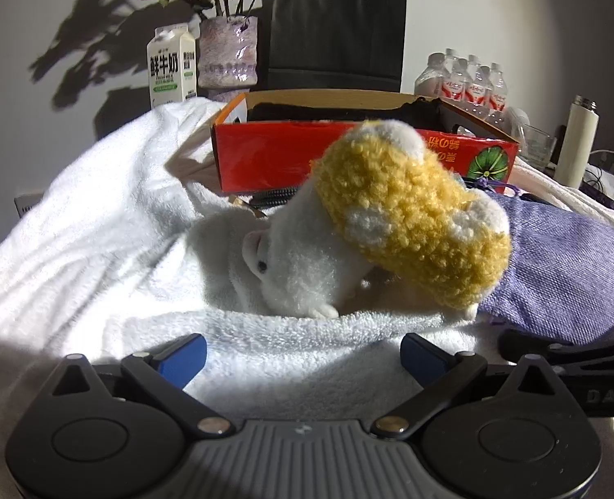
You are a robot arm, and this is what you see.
straight-line distance the white towel seen at (103, 216) to the plush toy seen at (389, 229): 28 cm
the plush toy seen at (389, 229) depth value: 12 cm
the white towel seen at (103, 216) range from camera: 26 cm
the spot at pixel (208, 397)/the spot at pixel (140, 70) closer to camera: the spot at pixel (208, 397)
depth of the spot at pixel (337, 74): 50 cm
the spot at pixel (295, 387) depth value: 13 cm
